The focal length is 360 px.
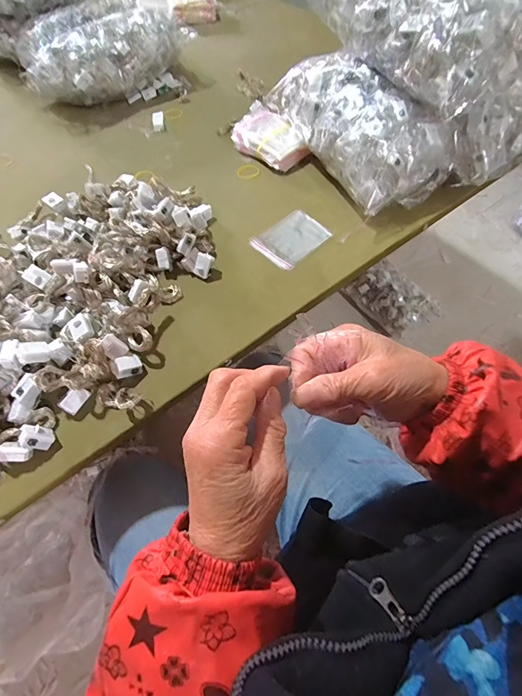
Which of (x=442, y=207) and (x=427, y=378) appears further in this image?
(x=442, y=207)

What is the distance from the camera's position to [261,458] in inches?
8.47

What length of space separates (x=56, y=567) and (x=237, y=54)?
1.203 meters

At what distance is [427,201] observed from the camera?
49.1 centimetres

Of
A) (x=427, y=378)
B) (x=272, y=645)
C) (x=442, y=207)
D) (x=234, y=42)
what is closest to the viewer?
(x=272, y=645)

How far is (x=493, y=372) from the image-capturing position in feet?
0.799

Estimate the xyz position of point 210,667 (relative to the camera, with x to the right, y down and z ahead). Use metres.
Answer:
(-0.024, 0.154, 0.178)

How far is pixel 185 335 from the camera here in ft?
1.343

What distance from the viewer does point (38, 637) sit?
0.723m

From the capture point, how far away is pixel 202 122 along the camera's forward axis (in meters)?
0.631

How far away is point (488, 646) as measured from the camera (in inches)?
6.96

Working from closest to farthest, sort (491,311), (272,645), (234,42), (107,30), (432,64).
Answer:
1. (272,645)
2. (432,64)
3. (107,30)
4. (234,42)
5. (491,311)

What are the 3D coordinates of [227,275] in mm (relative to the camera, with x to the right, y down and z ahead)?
(-43, -91, 448)

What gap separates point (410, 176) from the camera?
1.476 ft

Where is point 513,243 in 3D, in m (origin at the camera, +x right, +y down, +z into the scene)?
(0.832, -0.345, 1.186)

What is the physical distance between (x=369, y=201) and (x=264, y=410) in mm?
341

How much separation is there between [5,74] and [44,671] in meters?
1.252

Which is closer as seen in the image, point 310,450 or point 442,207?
point 310,450

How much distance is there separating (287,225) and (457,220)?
103.8 centimetres

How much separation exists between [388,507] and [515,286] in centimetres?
103.6

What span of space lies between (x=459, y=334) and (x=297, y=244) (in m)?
0.750

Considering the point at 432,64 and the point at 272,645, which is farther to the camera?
the point at 432,64

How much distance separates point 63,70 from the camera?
587mm
